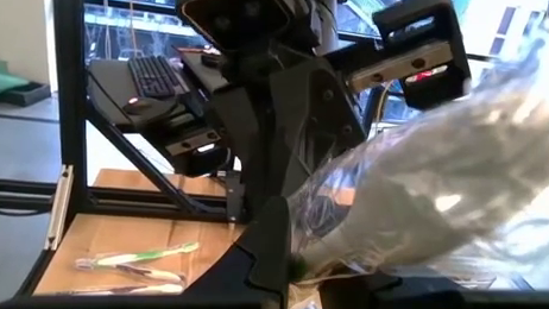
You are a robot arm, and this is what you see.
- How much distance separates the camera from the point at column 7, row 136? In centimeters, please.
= 258.2
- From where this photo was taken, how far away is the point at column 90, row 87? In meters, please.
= 0.666
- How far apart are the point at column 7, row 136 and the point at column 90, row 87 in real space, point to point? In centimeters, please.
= 243.7
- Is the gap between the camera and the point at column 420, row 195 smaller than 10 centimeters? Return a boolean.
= True
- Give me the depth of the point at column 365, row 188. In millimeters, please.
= 78
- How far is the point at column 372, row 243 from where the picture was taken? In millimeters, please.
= 73
